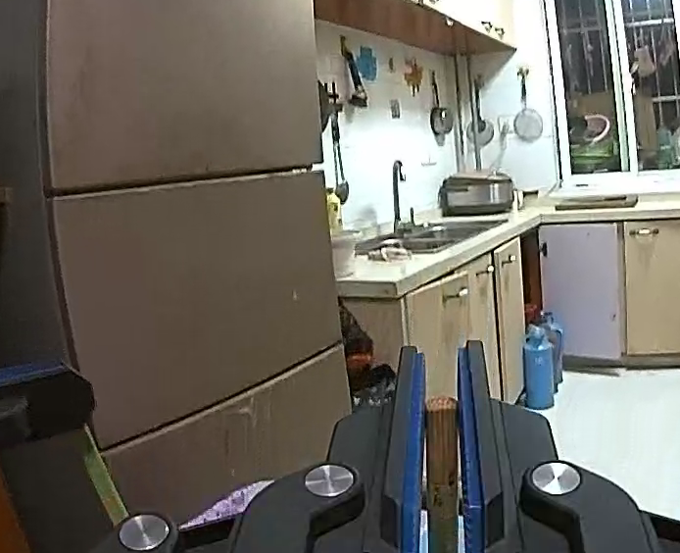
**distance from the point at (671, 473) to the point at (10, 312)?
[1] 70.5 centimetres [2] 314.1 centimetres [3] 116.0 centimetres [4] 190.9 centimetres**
[4] 190.9 centimetres

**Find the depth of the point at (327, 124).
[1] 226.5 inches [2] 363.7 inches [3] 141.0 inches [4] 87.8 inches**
[4] 87.8 inches

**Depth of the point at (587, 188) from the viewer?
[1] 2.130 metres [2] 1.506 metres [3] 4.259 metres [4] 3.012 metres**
[4] 3.012 metres

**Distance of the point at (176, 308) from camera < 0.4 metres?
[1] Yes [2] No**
[2] No

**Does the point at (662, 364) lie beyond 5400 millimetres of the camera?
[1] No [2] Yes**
[1] No

